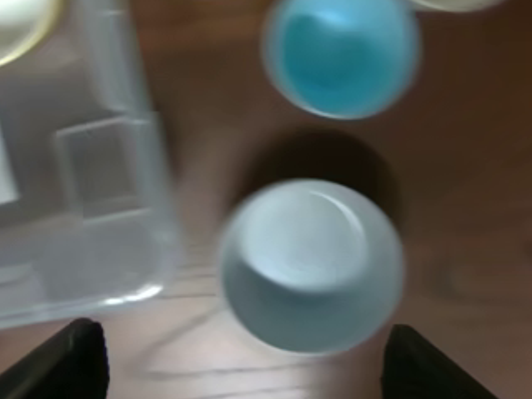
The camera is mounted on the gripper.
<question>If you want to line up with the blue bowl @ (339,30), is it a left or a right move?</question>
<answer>right</answer>
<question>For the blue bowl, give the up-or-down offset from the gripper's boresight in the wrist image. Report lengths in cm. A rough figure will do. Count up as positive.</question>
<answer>1</answer>
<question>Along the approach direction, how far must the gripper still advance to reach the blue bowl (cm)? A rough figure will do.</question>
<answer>27</answer>
